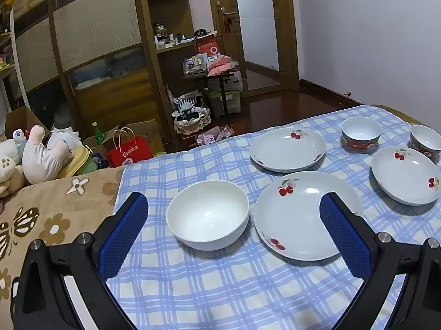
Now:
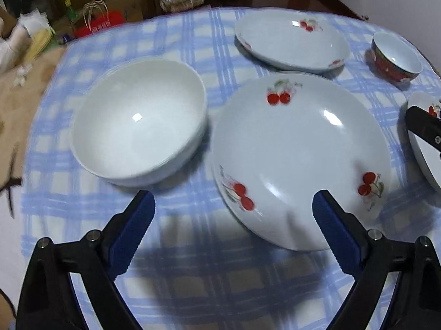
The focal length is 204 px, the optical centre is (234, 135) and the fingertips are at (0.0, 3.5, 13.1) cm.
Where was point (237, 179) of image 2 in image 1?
[272, 237]
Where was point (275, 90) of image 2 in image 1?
[282, 186]
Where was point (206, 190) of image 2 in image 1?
[256, 247]
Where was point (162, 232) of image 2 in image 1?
[233, 275]
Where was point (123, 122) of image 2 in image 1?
[195, 218]
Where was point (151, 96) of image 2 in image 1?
[211, 202]
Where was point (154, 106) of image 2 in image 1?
[215, 207]
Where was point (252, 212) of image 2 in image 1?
[284, 250]
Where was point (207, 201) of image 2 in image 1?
[258, 252]
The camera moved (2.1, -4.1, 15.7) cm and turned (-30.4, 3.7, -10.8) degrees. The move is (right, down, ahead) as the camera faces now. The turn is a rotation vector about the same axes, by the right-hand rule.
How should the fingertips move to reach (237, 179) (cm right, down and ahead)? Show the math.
Same point in image 1: (272, 237)
Lens distortion: too large to triangulate
Depth: about 18.3 cm
Right of the camera: about 0.3 cm
Down from the camera: about 4.1 cm
From the fingertips = (right, down, depth) - fingertips = (0.3, 4.1, 18.3) - (0.0, 3.5, 13.1) = (0.3, 0.6, 5.2) cm
Between the fingers? no
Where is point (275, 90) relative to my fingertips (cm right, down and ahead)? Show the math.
Same point in image 1: (282, 186)
Lens distortion: small
Without the rotation = (282, 186) rotated by (30.4, -3.7, 10.8) degrees = (268, 83)
Shift in x = 268 - 275 = -7 px, too small to triangulate
Depth: about 22.9 cm
Right of the camera: about 4.7 cm
Down from the camera: about -5.2 cm
From the fingertips = (right, down, depth) - fingertips = (4.7, -5.2, 22.9) - (0.0, 3.5, 13.1) = (4.7, -8.7, 9.8) cm
Between the fingers? no
